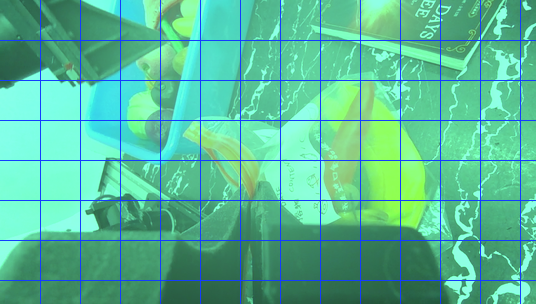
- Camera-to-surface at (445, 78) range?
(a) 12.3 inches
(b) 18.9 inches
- a
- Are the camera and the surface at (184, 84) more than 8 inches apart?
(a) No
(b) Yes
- b
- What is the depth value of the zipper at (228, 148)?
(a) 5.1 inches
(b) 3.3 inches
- a
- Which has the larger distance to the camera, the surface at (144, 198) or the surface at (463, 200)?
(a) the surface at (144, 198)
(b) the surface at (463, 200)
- a
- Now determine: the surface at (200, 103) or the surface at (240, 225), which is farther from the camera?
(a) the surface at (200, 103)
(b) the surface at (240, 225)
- a
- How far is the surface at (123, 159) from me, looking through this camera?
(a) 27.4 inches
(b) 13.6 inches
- a
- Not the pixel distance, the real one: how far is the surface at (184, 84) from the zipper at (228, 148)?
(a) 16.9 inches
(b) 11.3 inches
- b
